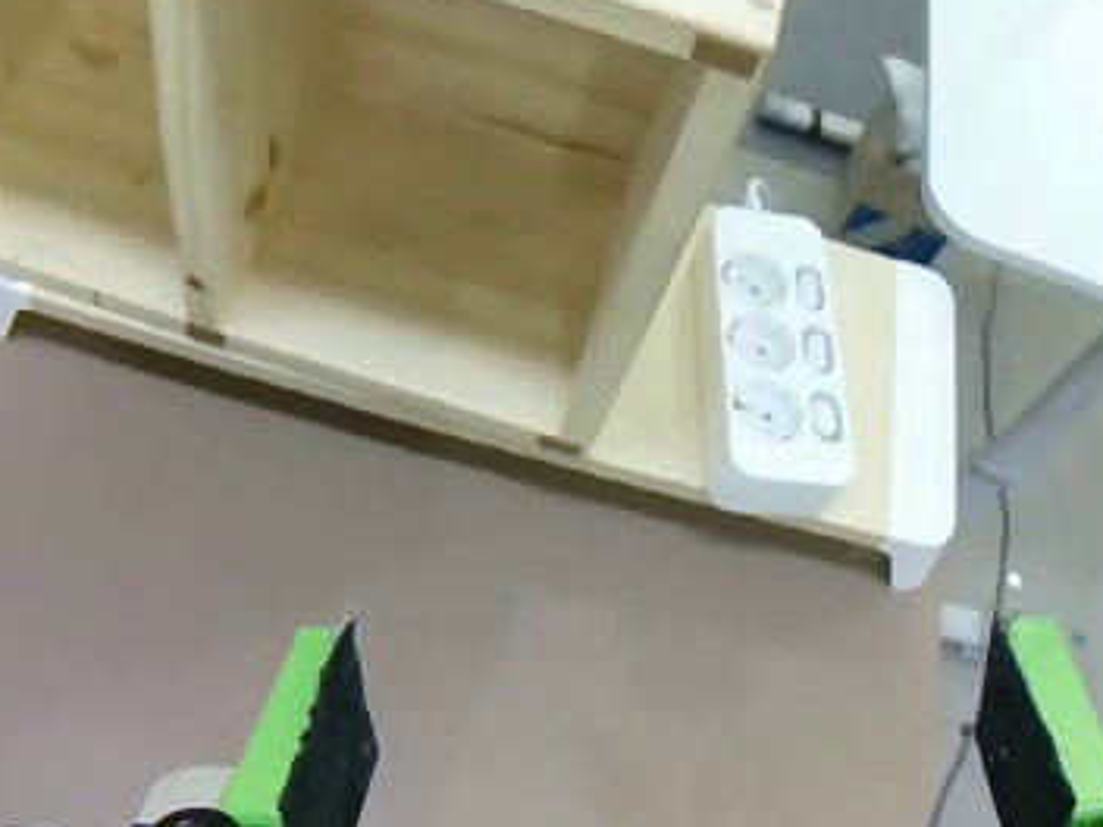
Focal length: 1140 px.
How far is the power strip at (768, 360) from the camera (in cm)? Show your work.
True size ≈ 7.5 cm
Opposite edges: (703, 360), (841, 360)
Apparent size = 841 − 703 = 138 px
Depth = focal length × true size ÷ apparent size = 1140 × 7.5 ÷ 138 = 62.0 cm
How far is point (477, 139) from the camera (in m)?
0.645
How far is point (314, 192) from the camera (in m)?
0.602
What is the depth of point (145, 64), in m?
0.616
